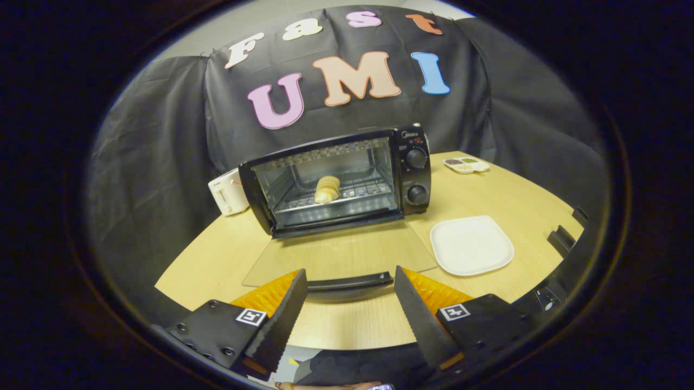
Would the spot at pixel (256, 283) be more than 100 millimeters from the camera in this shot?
Yes
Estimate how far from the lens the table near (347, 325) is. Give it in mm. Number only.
171
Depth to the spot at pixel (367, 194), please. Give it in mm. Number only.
397
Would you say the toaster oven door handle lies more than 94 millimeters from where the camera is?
Yes
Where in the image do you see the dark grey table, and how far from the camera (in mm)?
No dark grey table in view
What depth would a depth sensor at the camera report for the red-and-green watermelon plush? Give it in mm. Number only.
No red-and-green watermelon plush visible
